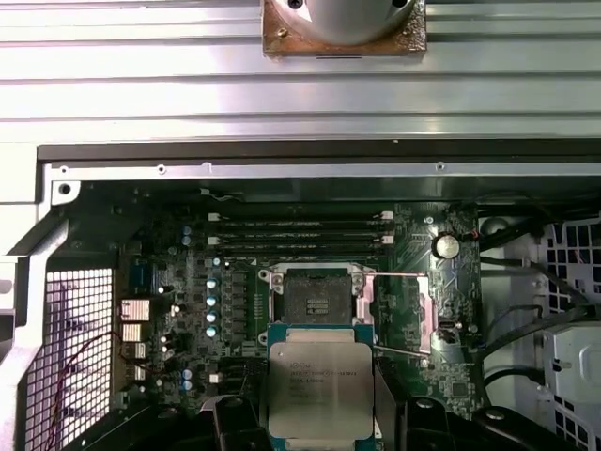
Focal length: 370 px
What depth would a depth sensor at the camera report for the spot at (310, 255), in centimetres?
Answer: Roughly 32.7 centimetres.
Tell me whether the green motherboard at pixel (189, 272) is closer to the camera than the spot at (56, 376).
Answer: No
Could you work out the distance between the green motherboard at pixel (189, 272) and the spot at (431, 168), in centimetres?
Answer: 23.0 centimetres
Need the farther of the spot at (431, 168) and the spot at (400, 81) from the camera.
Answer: I'd go with the spot at (400, 81).
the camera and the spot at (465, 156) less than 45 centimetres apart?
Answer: Yes
